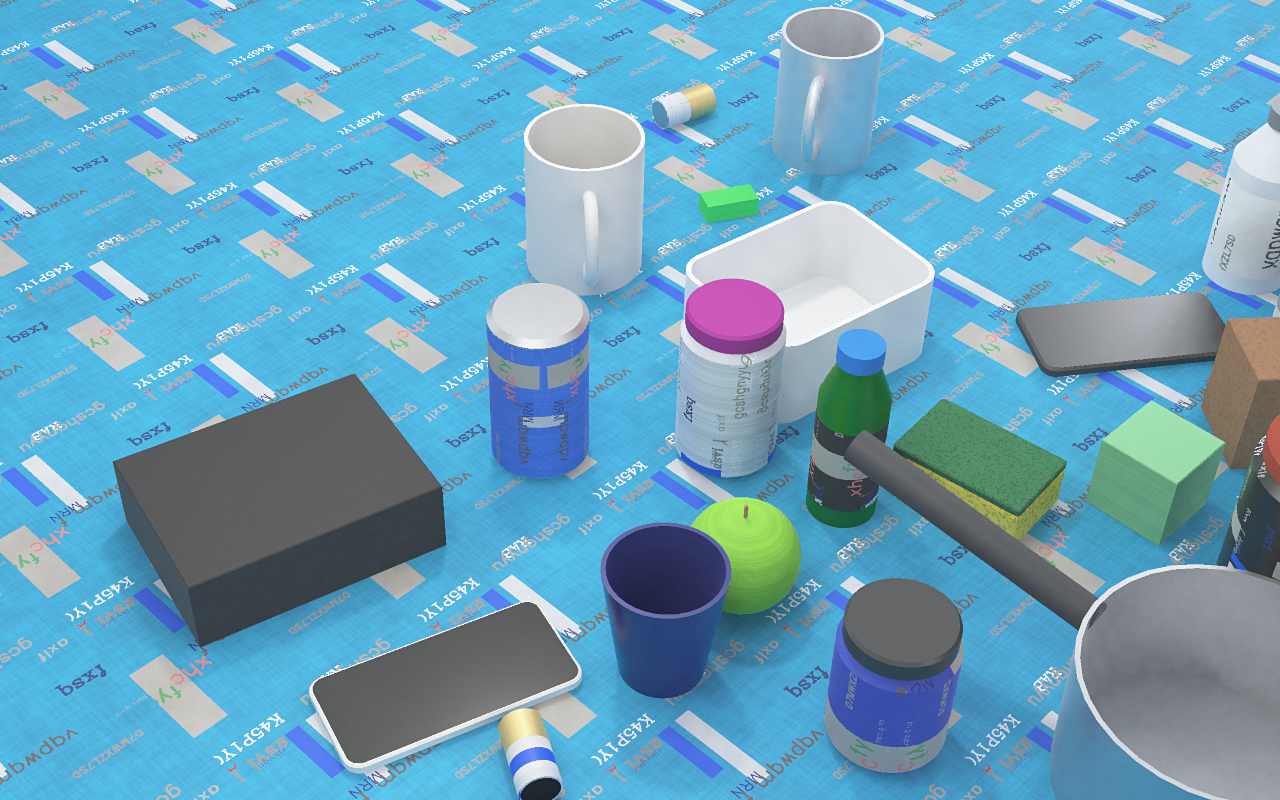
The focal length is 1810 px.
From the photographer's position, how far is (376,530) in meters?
1.124

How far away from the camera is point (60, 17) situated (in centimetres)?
165.5

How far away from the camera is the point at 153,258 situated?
1.388 meters

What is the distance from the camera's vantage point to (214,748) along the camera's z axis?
3.425 feet

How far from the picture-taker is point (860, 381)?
43.93 inches

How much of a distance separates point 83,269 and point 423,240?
0.258 meters

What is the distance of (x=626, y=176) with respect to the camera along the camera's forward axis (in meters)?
1.310

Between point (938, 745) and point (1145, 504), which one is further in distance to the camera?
point (1145, 504)

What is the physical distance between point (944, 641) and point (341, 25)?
3.048ft

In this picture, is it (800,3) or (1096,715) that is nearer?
(1096,715)

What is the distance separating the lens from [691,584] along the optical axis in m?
1.087

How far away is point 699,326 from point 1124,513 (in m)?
0.309

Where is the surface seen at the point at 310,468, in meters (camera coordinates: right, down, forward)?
(-0.208, 0.043, 1.142)

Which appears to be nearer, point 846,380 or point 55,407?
point 846,380

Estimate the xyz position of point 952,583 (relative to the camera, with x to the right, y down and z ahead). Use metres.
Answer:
(0.199, 0.117, 1.154)

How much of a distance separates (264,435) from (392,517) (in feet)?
0.355

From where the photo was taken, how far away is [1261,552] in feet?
3.450
